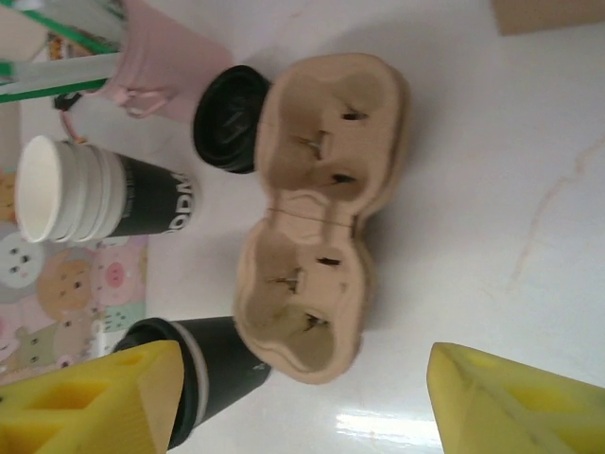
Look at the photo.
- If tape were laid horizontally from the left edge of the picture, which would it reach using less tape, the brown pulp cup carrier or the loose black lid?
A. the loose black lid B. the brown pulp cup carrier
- A
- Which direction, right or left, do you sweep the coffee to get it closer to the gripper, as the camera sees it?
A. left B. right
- B
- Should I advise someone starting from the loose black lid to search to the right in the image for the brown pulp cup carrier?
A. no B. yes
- B
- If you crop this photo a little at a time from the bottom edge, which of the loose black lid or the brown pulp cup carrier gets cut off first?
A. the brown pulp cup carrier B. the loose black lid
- A
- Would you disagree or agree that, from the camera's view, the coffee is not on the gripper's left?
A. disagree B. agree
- A
